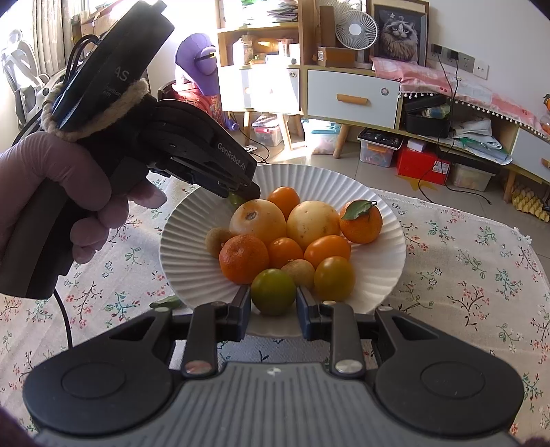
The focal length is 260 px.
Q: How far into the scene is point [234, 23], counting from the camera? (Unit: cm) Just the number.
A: 79.3
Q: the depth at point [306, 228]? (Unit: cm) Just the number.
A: 21.2
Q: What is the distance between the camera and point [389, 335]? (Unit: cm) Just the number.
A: 6.7
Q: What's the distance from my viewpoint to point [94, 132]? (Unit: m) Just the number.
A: 0.101
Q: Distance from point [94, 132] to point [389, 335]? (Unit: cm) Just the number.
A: 15.5
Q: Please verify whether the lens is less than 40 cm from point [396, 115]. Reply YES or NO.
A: NO
